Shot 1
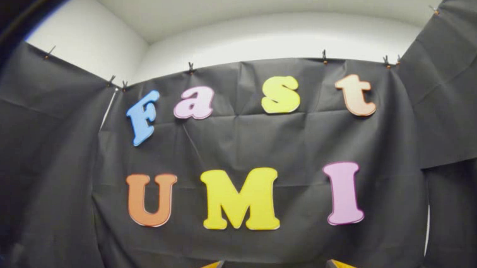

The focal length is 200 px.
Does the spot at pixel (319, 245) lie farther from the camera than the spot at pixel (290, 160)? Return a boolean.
false
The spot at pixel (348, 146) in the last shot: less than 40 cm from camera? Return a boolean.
false
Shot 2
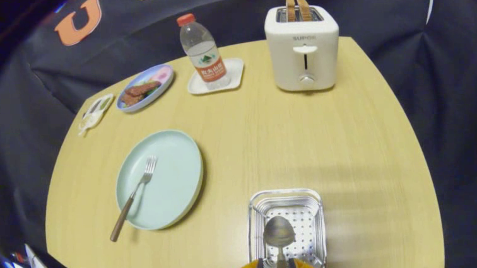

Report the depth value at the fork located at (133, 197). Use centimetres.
Approximately 33.0 cm.
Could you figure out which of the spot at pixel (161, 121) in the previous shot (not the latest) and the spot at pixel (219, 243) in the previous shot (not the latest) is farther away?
It's the spot at pixel (161, 121) in the previous shot (not the latest).
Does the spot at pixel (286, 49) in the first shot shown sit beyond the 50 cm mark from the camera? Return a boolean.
true
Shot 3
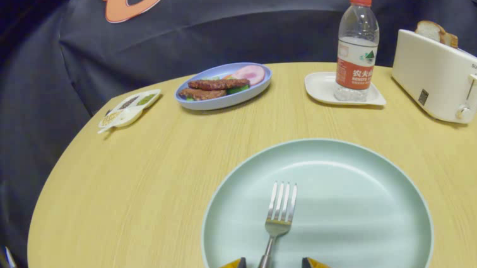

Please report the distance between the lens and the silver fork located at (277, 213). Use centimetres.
I'd say 17.3 cm.
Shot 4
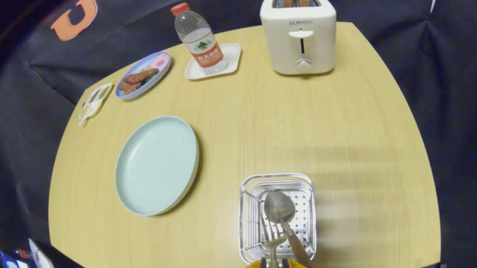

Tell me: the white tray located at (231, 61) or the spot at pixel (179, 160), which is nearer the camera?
The spot at pixel (179, 160) sits closer.
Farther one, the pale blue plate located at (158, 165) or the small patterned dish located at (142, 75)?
The small patterned dish is further.
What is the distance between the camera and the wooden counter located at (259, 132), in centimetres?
It's 35.6 cm away.
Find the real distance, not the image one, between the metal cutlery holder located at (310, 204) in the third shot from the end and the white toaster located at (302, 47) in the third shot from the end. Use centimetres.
It comes to 29.0 cm.
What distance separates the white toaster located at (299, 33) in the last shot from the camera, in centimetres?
Maybe 28.7 cm.
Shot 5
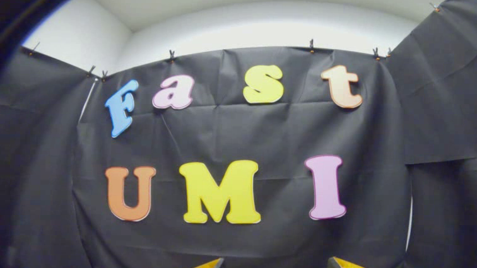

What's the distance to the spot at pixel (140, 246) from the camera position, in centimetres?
It's roughly 76.9 cm from the lens.
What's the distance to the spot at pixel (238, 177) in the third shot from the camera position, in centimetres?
Looks like 19.8 cm.
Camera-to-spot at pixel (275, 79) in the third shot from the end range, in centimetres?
That's 44.9 cm.
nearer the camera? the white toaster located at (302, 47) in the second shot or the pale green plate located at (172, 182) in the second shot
I'd say the white toaster.
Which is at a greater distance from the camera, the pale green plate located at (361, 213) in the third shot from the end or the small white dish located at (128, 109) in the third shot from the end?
The small white dish lies farther out.
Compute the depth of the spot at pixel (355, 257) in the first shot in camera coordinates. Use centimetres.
Close to 59.2 cm.
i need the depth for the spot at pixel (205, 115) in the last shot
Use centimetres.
It's 95.9 cm away.
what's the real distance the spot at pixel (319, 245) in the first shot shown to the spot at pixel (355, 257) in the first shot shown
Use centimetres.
Around 18.5 cm, point to point.
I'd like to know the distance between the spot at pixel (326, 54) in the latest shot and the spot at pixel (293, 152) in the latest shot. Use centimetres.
The distance is about 72.7 cm.
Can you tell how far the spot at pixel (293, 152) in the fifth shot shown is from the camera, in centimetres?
Approximately 83.2 cm.
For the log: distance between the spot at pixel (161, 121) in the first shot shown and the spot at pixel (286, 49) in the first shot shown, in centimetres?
approx 95.0 cm
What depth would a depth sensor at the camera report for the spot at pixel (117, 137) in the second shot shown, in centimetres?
Maybe 50.0 cm.
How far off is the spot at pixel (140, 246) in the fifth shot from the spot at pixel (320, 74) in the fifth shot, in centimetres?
About 134.8 cm, straight-line.
